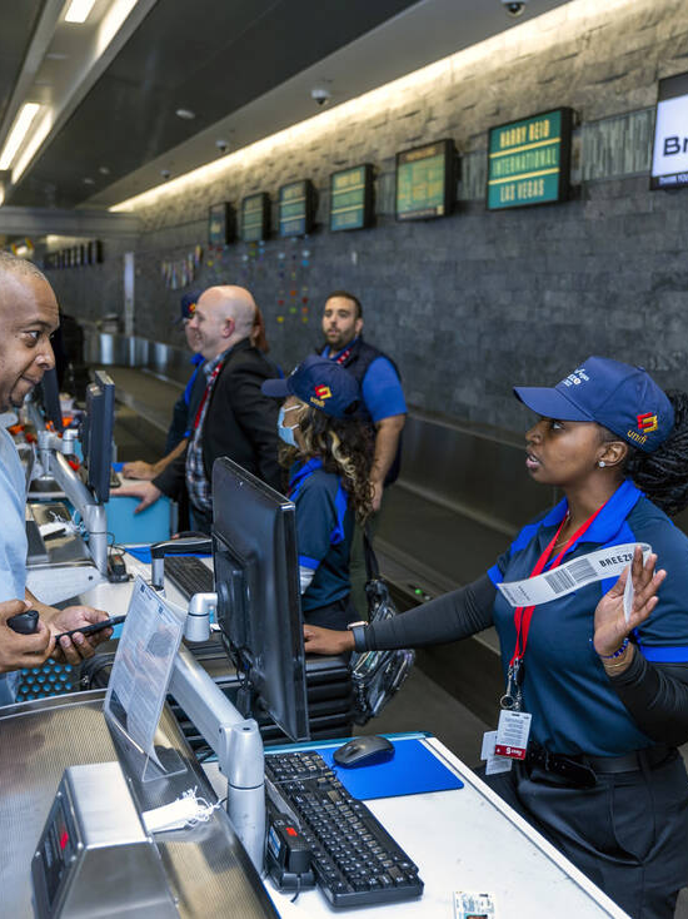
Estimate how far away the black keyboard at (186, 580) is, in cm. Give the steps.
Edge pixels: (165, 575), (213, 575)
Actual size ≈ 14.3 cm
Apparent size = 213 - 165 = 48 px
Focal length ≈ 980 px
Depth = focal length * actual size / apparent size = 980 * 14.3 / 48 = 292.0 cm
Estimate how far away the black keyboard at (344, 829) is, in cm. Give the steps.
Edge pixels: (266, 755), (391, 903)
Actual size ≈ 28.5 cm
Apparent size = sqrt((391 - 266)^2 + (903 - 755)^2) = 194 px
Depth = focal length * actual size / apparent size = 980 * 28.5 / 194 = 144.0 cm
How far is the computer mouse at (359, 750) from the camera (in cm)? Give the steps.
Edge pixels: (332, 756), (393, 746)
Actual size ≈ 11.2 cm
Apparent size = sqrt((393 - 332)^2 + (756 - 746)^2) = 62 px
Depth = focal length * actual size / apparent size = 980 * 11.2 / 62 = 177.0 cm
